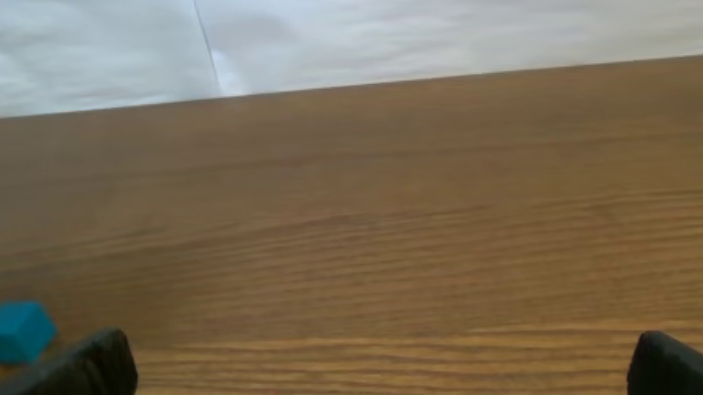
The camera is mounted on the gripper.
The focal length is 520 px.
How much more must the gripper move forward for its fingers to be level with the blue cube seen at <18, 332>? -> 15.9cm or so.
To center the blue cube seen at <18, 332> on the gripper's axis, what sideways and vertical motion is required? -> Go 22.3cm to the left and 14.7cm down.
